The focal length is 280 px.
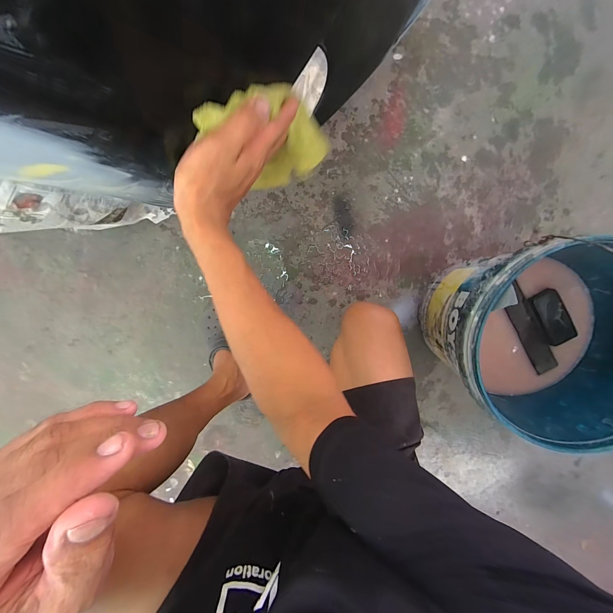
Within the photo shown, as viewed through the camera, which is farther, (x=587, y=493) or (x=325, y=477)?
(x=587, y=493)

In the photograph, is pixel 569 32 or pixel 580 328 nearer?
pixel 580 328

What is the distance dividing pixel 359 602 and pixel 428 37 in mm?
954

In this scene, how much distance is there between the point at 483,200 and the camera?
68.3cm

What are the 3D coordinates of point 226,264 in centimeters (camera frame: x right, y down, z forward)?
(-8.0, -4.1, 27.9)

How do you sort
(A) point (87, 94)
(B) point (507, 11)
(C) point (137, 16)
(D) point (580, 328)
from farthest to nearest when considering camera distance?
1. (B) point (507, 11)
2. (D) point (580, 328)
3. (C) point (137, 16)
4. (A) point (87, 94)

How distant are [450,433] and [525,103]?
0.835 metres

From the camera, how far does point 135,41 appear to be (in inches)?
9.07

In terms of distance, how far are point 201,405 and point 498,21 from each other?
3.484 ft

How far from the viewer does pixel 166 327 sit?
740mm

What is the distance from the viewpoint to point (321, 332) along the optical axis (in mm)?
732

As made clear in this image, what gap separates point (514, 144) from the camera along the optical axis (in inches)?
26.35

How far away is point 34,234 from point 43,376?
39.3 centimetres

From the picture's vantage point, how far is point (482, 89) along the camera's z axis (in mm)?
663

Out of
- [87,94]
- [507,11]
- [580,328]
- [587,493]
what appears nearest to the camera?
[87,94]

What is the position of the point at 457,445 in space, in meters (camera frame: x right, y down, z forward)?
(0.411, 0.378, 0.765)

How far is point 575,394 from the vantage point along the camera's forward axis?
1.659 ft

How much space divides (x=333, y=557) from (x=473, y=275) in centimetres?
47.3

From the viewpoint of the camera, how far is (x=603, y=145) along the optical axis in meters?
0.678

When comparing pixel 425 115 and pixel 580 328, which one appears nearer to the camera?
pixel 580 328

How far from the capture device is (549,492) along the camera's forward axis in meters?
0.788

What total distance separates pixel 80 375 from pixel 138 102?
2.656 ft

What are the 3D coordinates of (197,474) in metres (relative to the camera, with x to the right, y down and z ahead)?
(-0.220, 0.338, 0.565)
